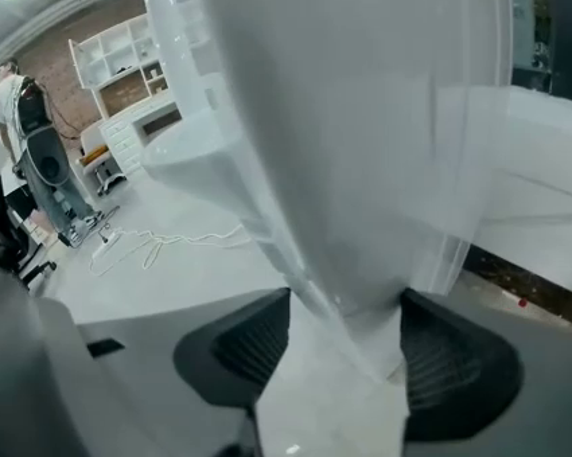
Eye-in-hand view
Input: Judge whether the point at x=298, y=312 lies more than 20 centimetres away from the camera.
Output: Yep
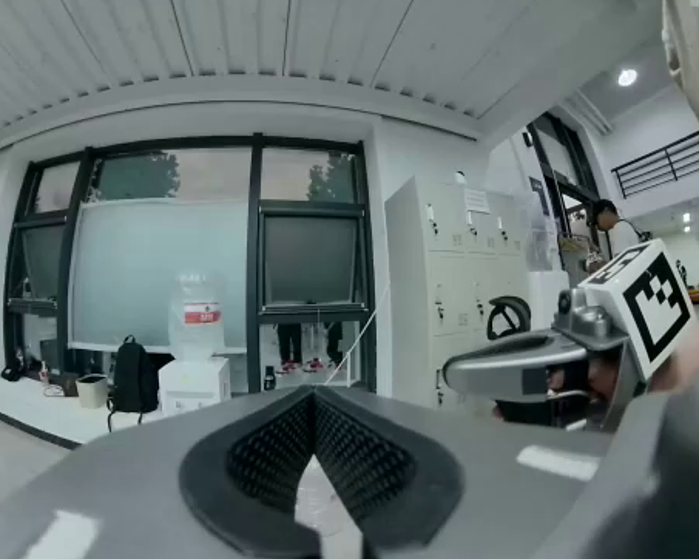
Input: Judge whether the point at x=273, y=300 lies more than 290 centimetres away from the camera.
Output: Nope
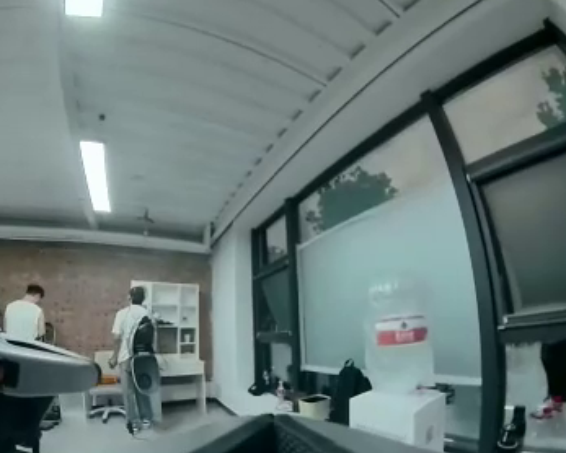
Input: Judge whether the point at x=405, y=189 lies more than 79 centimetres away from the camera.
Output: Yep
